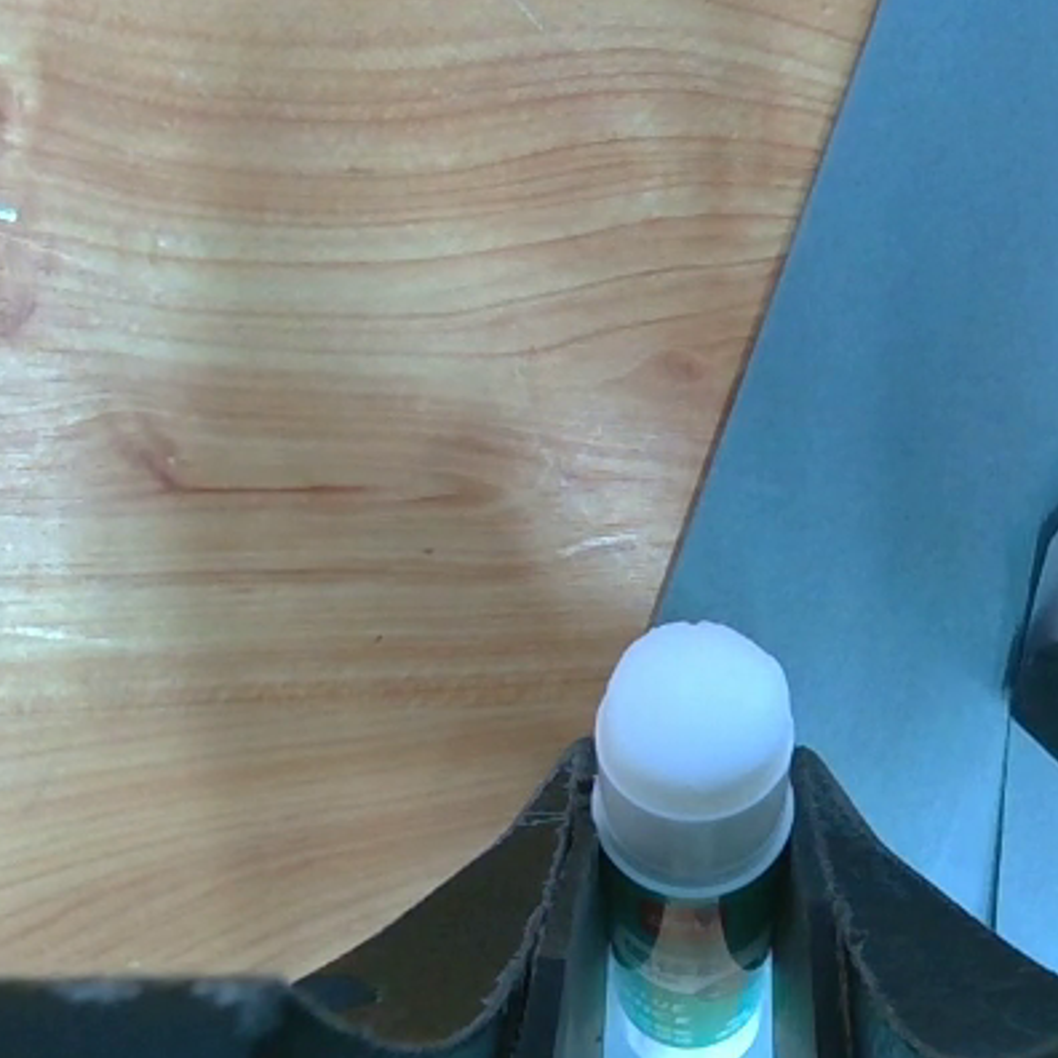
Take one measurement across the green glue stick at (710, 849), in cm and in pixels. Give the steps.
Actual size: about 1.6 cm
Edges: (605, 849), (781, 849)
Apparent size = 781 - 605 = 176 px
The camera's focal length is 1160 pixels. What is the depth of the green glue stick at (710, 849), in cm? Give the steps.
Depth = focal length * actual size / apparent size = 1160 * 1.6 / 176 = 10.5 cm
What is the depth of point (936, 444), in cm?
15.6
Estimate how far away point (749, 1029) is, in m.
0.145
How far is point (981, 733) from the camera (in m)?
0.175
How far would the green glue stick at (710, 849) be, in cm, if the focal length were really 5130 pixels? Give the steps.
Depth = focal length * actual size / apparent size = 5130 * 1.6 / 176 = 46.6 cm
